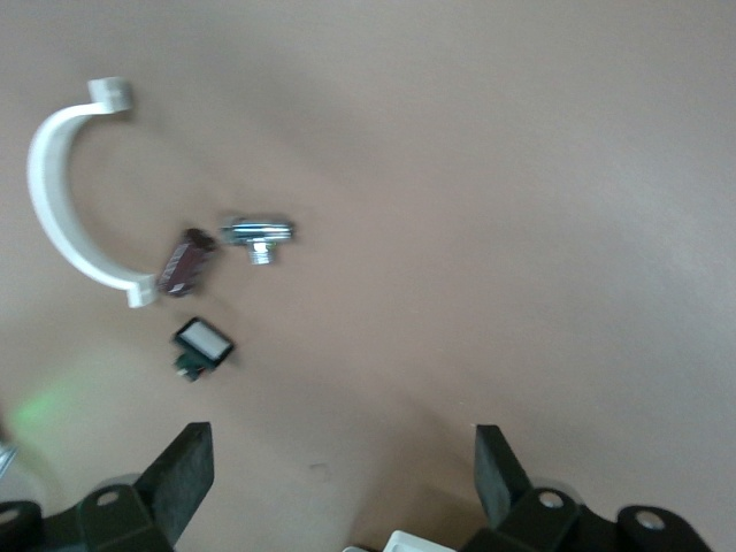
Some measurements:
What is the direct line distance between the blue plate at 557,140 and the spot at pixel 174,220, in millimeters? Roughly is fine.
I don't see a blue plate.
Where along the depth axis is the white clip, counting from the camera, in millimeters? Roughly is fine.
Approximately 411 millimetres.
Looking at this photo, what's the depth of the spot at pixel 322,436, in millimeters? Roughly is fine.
About 460 millimetres from the camera.
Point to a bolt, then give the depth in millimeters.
259,234, 369 millimetres
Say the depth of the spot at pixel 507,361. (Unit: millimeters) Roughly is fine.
Around 387 millimetres.
